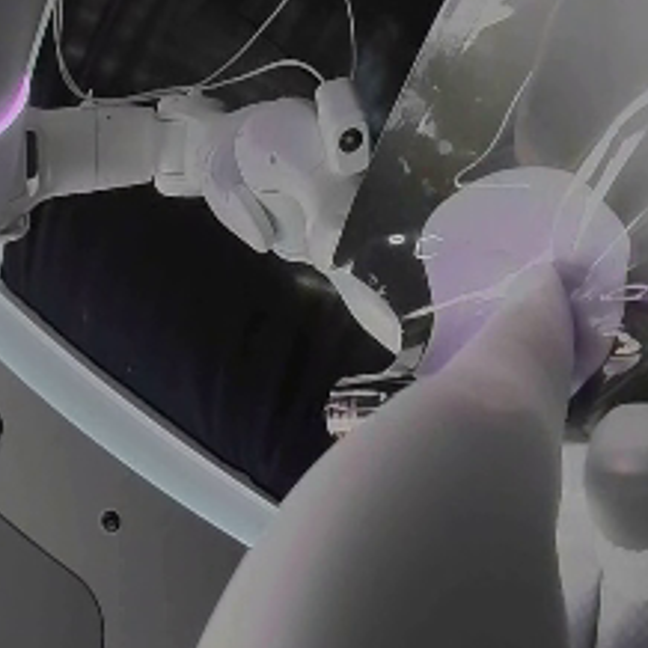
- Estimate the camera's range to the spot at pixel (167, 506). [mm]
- That's 1575 mm.
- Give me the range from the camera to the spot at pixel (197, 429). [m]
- It's 1.767 m away.
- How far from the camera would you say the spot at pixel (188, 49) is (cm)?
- It's 120.5 cm away.
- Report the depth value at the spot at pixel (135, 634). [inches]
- About 48.6 in from the camera.
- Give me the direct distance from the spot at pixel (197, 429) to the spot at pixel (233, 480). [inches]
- Estimated: 9.4 in.
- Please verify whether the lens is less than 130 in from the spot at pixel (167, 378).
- yes
